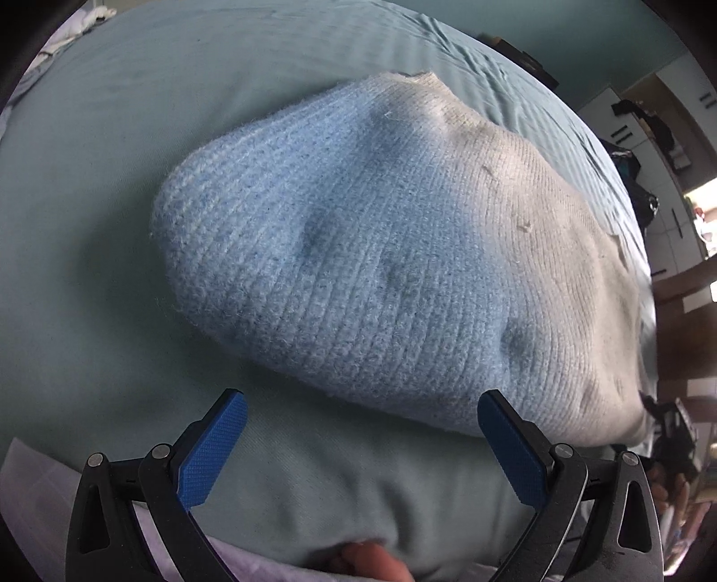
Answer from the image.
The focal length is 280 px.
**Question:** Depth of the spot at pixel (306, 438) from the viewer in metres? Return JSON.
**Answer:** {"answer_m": 0.142}

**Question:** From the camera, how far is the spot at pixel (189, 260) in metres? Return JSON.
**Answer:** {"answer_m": 0.075}

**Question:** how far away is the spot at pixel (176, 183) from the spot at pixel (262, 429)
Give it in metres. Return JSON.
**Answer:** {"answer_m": 0.127}

